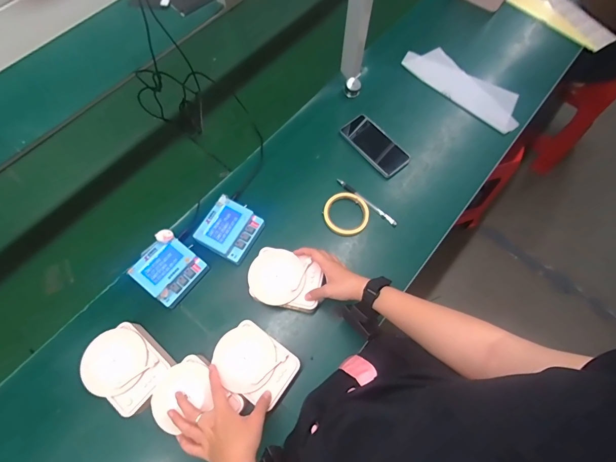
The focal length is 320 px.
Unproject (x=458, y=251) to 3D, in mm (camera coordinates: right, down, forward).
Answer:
(711, 95, 1537)

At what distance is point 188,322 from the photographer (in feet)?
1.977

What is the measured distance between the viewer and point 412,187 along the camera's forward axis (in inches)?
28.25

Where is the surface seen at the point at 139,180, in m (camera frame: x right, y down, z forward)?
(-0.386, -0.115, 0.741)

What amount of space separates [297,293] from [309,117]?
43.6 cm

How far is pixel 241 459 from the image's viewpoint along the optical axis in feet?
1.394

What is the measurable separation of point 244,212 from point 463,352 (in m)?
0.438

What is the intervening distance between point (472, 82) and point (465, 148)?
212mm

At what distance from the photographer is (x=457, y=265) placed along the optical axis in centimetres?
156.0

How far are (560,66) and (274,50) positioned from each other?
800 millimetres

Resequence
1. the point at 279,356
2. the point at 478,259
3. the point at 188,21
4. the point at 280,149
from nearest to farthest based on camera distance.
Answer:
the point at 279,356, the point at 280,149, the point at 188,21, the point at 478,259

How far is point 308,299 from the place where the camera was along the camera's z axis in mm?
578

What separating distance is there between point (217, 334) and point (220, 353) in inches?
2.52

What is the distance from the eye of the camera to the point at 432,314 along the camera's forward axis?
1.457 feet

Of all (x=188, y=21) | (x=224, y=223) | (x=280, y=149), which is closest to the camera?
(x=224, y=223)

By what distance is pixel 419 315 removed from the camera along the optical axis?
45.3cm

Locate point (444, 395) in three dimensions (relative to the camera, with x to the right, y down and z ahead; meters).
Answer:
(0.116, 0.140, 0.277)

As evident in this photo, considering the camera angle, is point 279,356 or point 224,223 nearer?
point 279,356

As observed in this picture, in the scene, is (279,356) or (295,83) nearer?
(279,356)

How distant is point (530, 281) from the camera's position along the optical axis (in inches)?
54.79

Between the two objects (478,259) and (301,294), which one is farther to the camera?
(478,259)

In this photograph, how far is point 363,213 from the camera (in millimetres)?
690

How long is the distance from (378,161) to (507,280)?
1094mm
